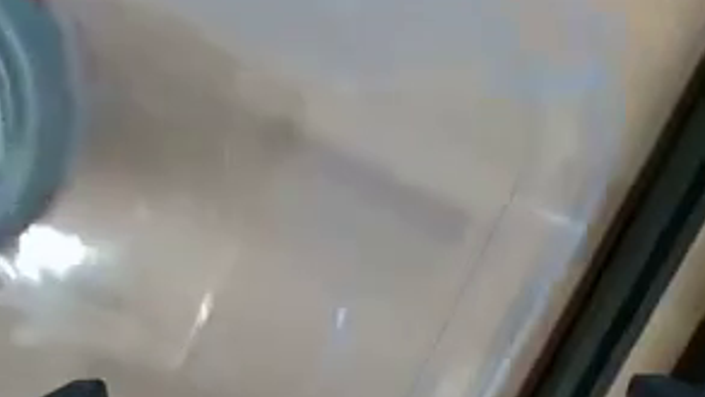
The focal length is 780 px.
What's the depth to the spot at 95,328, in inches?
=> Around 10.3 inches
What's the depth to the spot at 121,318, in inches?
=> Around 10.4 inches
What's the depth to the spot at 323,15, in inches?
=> Around 10.3 inches
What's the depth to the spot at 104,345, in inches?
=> Around 10.4 inches
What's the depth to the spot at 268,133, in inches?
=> Around 10.4 inches
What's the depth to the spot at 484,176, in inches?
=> Around 11.1 inches
